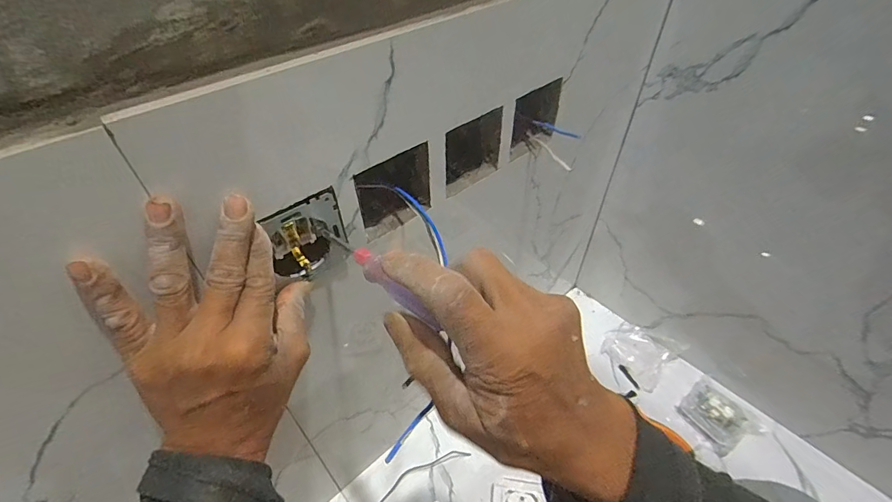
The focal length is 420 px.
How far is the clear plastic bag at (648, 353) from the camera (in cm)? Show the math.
Edge pixels: (604, 334), (661, 376)
Physical size ≈ 12.8 cm
Apparent size = √((661 − 604)² + (376 − 334)²) = 71 px
Depth = focal length × physical size ÷ apparent size = 420 × 12.8 ÷ 71 = 75.7 cm
